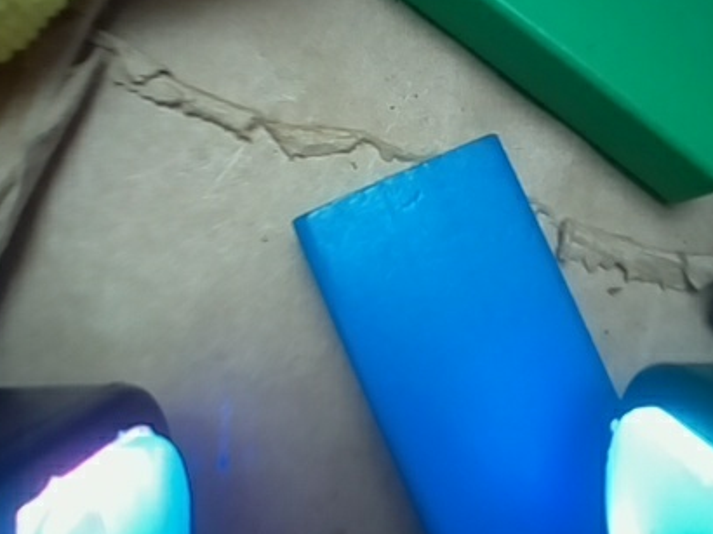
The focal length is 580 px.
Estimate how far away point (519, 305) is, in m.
0.072
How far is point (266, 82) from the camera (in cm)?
8.8
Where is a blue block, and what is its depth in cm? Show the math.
Position in the image: (479, 369)
Edge pixels: (394, 451), (599, 361)
Apparent size = √((599 − 394)² + (451 − 361)²) = 224 px
True size ≈ 2.8 cm
Depth = focal length × true size / apparent size = 580 × 2.8 / 224 = 7.2 cm
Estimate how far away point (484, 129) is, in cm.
9.0
